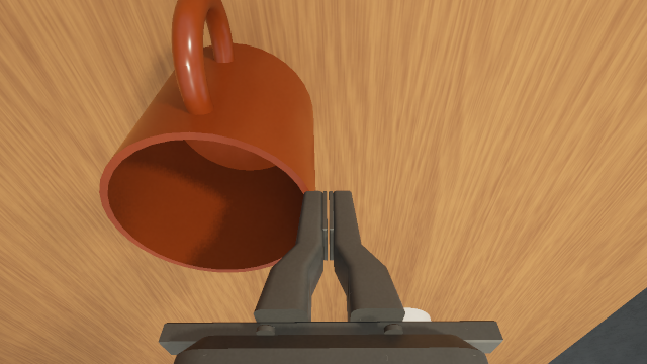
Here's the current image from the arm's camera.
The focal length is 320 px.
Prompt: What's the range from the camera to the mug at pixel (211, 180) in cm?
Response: 21.1 centimeters

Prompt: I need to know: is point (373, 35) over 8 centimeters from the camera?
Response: yes

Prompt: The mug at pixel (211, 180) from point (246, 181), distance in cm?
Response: 2.3 centimeters

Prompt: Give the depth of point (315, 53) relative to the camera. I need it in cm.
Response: 17.8 centimeters

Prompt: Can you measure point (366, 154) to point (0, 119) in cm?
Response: 23.5 centimeters

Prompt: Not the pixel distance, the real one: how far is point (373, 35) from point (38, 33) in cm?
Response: 17.5 centimeters

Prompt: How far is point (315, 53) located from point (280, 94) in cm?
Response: 4.2 centimeters

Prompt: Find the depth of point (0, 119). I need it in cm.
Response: 19.9 centimeters

